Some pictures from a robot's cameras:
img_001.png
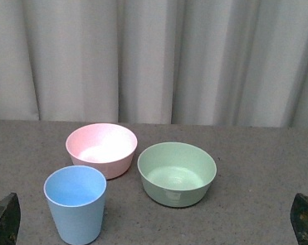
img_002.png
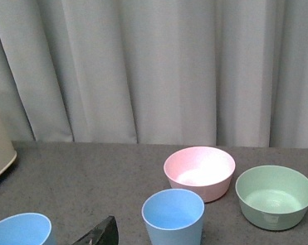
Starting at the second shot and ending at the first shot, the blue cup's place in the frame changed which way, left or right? left
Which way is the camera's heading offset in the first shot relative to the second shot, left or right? right
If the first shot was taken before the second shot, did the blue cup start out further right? no
